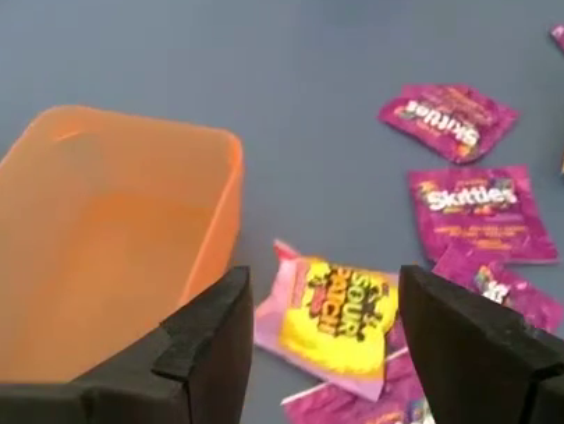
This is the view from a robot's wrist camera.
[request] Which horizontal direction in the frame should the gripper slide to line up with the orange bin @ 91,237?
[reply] Left
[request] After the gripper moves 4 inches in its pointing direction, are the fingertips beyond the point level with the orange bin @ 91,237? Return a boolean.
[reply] False
